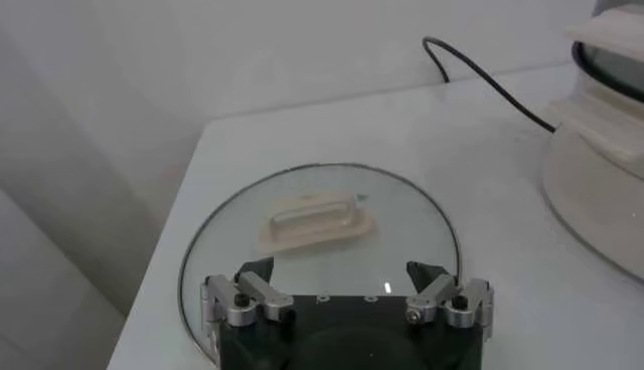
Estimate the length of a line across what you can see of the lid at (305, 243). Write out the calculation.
True size ≈ 28.3 cm
Edge pixels: (181, 275), (440, 209)
Size in the image = √((440 − 181)² + (275 − 209)²) = 267 px
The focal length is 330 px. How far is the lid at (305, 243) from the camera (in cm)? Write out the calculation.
Depth = focal length × true size ÷ size in the image = 330 × 28.3 ÷ 267 = 35.0 cm
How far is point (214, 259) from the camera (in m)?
0.345
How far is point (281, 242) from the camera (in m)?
0.313
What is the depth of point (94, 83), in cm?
55.2
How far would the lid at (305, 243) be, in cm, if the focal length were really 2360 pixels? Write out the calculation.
Depth = focal length × true size ÷ size in the image = 2360 × 28.3 ÷ 267 = 250.1 cm
